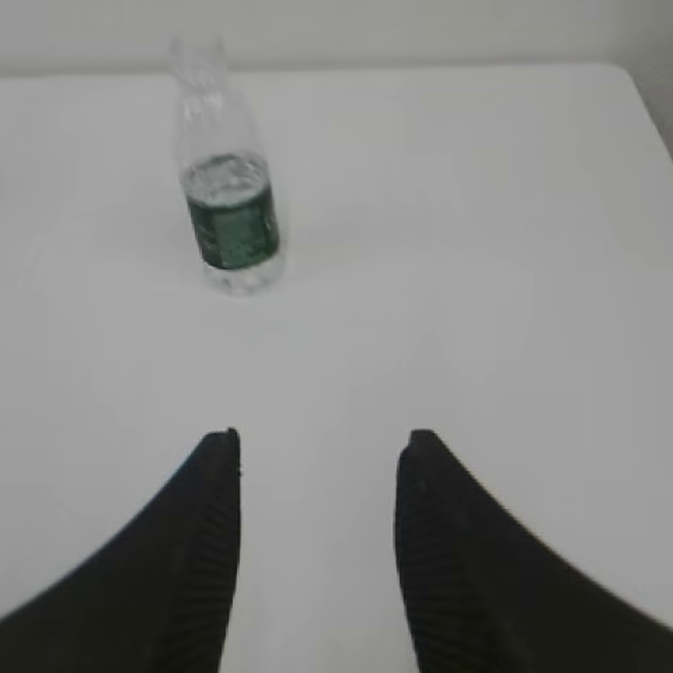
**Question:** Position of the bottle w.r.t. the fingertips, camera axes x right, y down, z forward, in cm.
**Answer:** (-5.9, -11.2, 31.7)

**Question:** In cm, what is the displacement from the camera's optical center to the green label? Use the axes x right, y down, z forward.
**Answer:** (-5.5, -5.1, 45.8)

